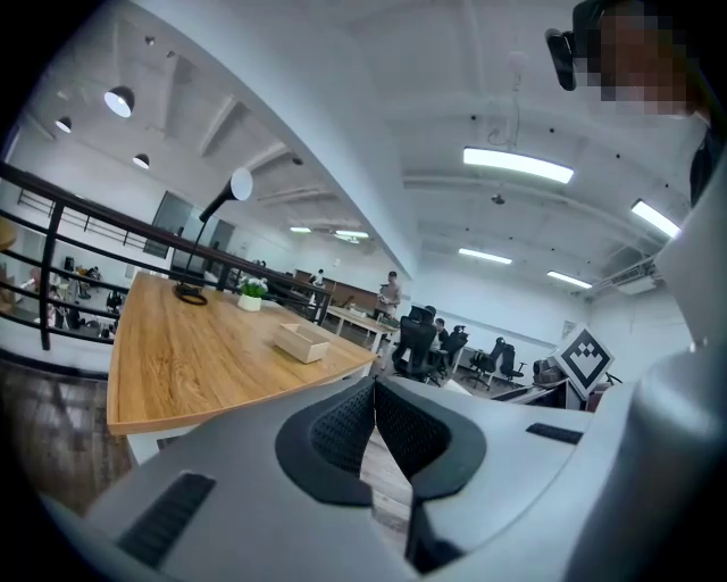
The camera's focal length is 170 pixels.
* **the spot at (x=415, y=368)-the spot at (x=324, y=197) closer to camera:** The spot at (x=415, y=368).
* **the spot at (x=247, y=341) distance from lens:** 0.5 m.
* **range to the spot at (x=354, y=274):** 5.7 m.
